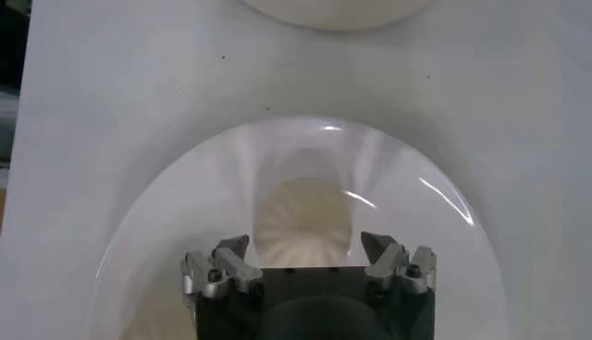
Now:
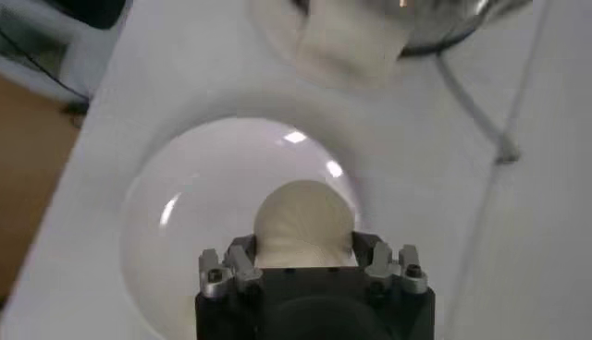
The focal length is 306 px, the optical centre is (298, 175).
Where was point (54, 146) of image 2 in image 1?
hidden
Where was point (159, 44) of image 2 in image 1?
[84, 64]
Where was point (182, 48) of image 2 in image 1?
[119, 58]
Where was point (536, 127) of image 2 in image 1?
out of view
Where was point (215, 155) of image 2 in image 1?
[214, 198]
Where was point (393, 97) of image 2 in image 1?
[452, 22]
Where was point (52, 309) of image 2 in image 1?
out of view
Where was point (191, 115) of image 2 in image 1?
[161, 149]
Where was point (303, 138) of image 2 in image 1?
[342, 124]
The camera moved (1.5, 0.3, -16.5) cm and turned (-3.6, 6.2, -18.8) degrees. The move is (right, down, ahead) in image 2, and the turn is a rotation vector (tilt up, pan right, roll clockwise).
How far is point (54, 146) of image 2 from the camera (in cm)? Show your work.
Same point in image 1: hidden, so can't triangulate
Estimated depth ≈ 101.9 cm
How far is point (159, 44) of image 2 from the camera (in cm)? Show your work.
Same point in image 1: (84, 64)
Lens distortion: small
Without the rotation = (84, 64) rotated by (3.6, -6.2, 18.8) degrees = (81, -45)
Disparity in y = -45 - 44 = -89 px
Pixels from centre = -45 - 175 = -220 px
Depth = (focal length × move down - pixels from centre × move ahead) / disparity = (306 × 0.3 - (-220) × (-16.5)) / (-89) = (91.8 - 3630) / (-89) = -3538.2 / (-89) = 39.8 cm
